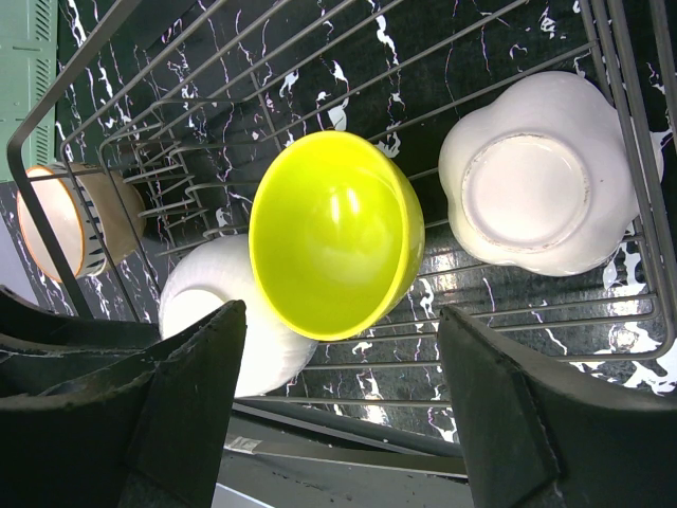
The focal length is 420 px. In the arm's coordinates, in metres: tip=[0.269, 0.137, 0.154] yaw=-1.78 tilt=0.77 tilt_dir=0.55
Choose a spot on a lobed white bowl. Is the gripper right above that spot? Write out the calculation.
Lobed white bowl: at (540, 175)
Spot straight below the gripper: (405, 266)
Error right in the picture ≈ 0.048 m
Error up in the picture ≈ 0.043 m
Picture right, in the arm's axes = (cos(yaw), sin(yaw)) = (cos(-1.78), sin(-1.78)) = (-0.208, -0.978)
Picture up, in the arm's axes = (-sin(yaw), cos(yaw)) = (0.978, -0.208)
Move = error right · picture right + error up · picture up = 0.048 · (-0.208, -0.978) + 0.043 · (0.978, -0.208) = (0.032, -0.056) m
Target = tip + move = (0.269, 0.137) + (0.032, -0.056) = (0.301, 0.081) m
Length of the move = √(0.032² + (-0.056)²) = 0.064 m
Lined up (within 0.02 m)? 0.064 ≥ 0.02, so no
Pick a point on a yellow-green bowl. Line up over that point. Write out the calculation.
Yellow-green bowl: at (333, 233)
Spot straight below the gripper: (405, 266)
Error right in the picture ≈ -0.067 m
Error up in the picture ≈ -0.003 m
Picture right, in the arm's axes = (cos(yaw), sin(yaw)) = (cos(-1.78), sin(-1.78)) = (-0.208, -0.978)
Picture up, in the arm's axes = (-sin(yaw), cos(yaw)) = (0.978, -0.208)
Move = error right · picture right + error up · picture up = -0.067 · (-0.208, -0.978) + (-0.003) · (0.978, -0.208) = (0.011, 0.066) m
Target = tip + move = (0.269, 0.137) + (0.011, 0.066) = (0.280, 0.203) m
Length of the move = √(0.011² + 0.066²) = 0.067 m
Already lined up (within 0.02 m)? 0.067 ≥ 0.02, so no
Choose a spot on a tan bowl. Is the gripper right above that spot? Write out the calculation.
Tan bowl: at (74, 217)
Spot straight below the gripper: (405, 266)
Error right in the picture ≈ -0.327 m
Error up in the picture ≈ -0.018 m (measured in the arm's xy plane; from this camera angle, the point appears above the landing spot)
Picture right, in the arm's axes = (cos(yaw), sin(yaw)) = (cos(-1.78), sin(-1.78)) = (-0.208, -0.978)
Picture up, in the arm's axes = (-sin(yaw), cos(yaw)) = (0.978, -0.208)
Move = error right · picture right + error up · picture up = -0.327 · (-0.208, -0.978) + (-0.018) · (0.978, -0.208) = (0.050, 0.324) m
Target = tip + move = (0.269, 0.137) + (0.050, 0.324) = (0.319, 0.461) m
Length of the move = √(0.050² + 0.324²) = 0.328 m
Lined up (within 0.02 m)? 0.328 ≥ 0.02, so no
